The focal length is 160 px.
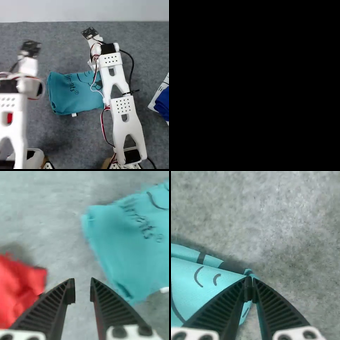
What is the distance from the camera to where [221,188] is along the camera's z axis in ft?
0.431

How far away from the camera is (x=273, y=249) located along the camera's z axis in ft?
0.468

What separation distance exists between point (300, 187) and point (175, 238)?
114mm

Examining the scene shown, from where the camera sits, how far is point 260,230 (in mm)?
139

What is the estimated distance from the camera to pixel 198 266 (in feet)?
0.415

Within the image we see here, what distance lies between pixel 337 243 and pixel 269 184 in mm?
81

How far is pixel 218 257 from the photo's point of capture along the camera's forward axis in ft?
0.465

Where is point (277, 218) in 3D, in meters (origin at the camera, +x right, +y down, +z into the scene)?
(0.019, -0.032, 0.137)

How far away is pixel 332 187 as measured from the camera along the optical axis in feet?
0.442

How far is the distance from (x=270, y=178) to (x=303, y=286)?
3.95 inches

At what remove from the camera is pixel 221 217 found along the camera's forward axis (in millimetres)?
136

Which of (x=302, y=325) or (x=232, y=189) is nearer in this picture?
(x=302, y=325)

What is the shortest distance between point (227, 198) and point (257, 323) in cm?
11.9

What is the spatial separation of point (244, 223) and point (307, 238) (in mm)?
58

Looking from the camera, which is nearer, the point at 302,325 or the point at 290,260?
the point at 302,325

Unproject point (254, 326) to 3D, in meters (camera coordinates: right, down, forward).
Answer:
(-0.001, 0.070, 0.155)

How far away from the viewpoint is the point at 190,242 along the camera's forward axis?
0.138m

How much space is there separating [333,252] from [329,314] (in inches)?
2.48

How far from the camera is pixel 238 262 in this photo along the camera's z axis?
0.471 feet

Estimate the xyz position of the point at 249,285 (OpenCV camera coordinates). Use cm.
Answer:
(-0.5, 2.2, 11.9)
